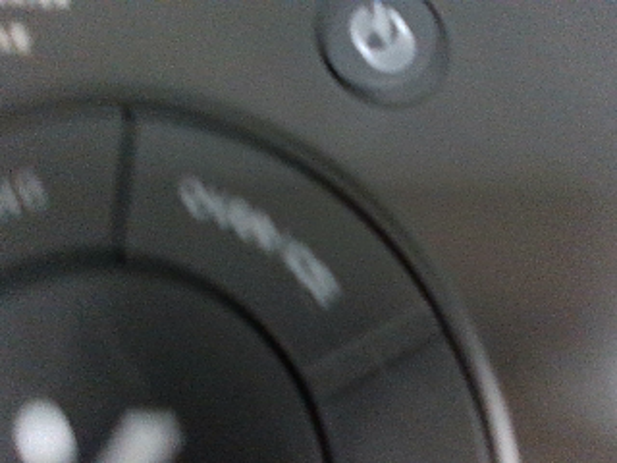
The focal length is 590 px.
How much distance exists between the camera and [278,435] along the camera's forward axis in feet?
0.164

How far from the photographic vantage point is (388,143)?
0.056 m

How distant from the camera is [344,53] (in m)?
0.058

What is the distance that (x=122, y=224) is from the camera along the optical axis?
53 mm

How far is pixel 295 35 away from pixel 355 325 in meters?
0.029

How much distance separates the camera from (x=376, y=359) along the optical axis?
0.051 metres

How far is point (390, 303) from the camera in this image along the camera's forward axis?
0.172ft

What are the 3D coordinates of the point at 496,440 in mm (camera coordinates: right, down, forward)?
(15, 18, 50)

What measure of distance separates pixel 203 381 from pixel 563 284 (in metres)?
0.033

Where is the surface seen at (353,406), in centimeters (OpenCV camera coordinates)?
(0.3, 1.5, 5.0)

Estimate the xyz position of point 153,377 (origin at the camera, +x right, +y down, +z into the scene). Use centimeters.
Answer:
(-1.4, 1.2, 5.1)

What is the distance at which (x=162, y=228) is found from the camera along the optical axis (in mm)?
53

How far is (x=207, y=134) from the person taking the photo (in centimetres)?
5.5

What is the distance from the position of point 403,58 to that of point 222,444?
0.039 meters

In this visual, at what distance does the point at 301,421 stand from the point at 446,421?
0.012 m

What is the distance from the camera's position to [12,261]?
2.06 inches
